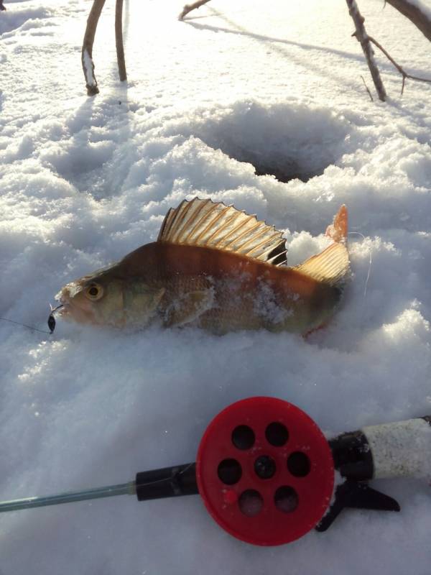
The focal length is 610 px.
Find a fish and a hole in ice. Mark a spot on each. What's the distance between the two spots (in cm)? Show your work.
Fish: at (213, 277), depth ~ 32.0 cm
Hole in ice: at (277, 138), depth ~ 51.8 cm
Offset across the image ~ 13.3 cm
Depth offset = 51.8 - 32.0 = 19.8 cm
Straight-line distance = sqrt(offset across the image**2 + depth offset**2) = sqrt(13.3**2 + 19.8**2) = 23.9 cm
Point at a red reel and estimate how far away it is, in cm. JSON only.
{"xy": [265, 471], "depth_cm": 25.8}
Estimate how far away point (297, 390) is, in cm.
30.6
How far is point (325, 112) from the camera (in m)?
0.52
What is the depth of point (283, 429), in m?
0.27
